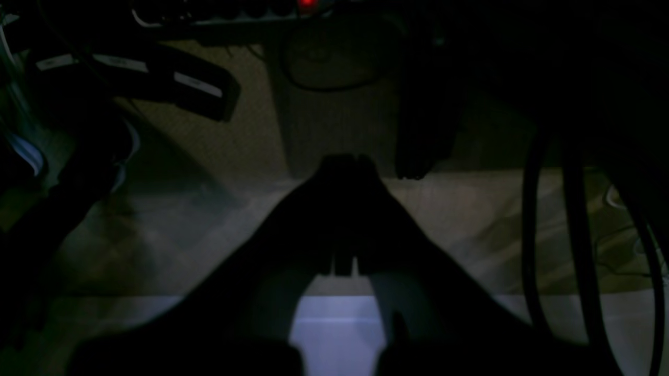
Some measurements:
the spot at pixel 206,210 z distance from camera ... 792 millimeters
the spot at pixel 239,197 z-depth ... 754 millimeters
distance from camera to the spot at pixel 133,161 ... 692 millimeters
the spot at pixel 183,140 depth value ... 641 millimeters
depth reading for the spot at pixel 221,177 ... 710 millimeters
